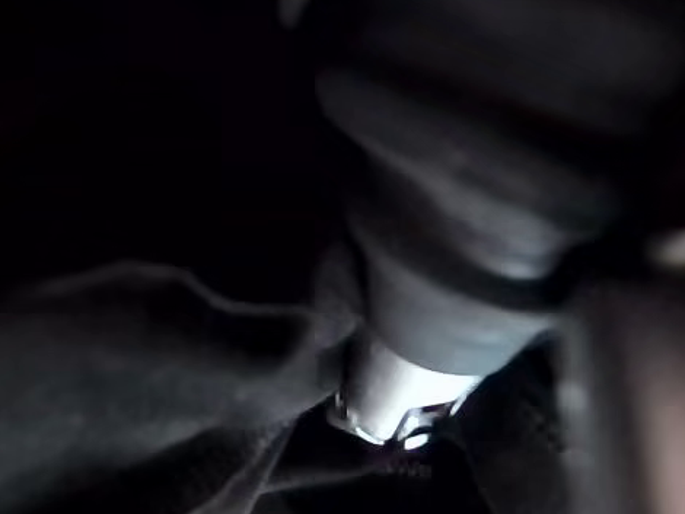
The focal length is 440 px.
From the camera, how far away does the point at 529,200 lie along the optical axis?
80 millimetres

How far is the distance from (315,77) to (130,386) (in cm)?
7.3

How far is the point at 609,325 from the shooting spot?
76mm

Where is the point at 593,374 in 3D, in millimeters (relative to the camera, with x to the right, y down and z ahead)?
(37, 18, 66)

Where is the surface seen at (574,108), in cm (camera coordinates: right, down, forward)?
(3.7, -2.3, 7.5)

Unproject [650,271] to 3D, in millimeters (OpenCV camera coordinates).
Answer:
(50, 3, 74)

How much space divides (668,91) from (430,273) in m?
0.047

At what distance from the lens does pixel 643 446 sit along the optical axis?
65 millimetres

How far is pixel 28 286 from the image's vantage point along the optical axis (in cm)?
8.1

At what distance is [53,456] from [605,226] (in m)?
0.110

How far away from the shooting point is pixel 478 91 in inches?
3.05

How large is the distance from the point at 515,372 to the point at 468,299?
0.019 m

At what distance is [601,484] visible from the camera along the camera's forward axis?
70 millimetres

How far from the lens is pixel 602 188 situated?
7.7 cm

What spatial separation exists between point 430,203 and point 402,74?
0.075ft

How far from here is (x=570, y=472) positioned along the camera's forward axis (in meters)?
0.091

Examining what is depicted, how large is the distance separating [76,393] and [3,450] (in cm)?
1.5

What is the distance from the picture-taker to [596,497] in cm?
6.4
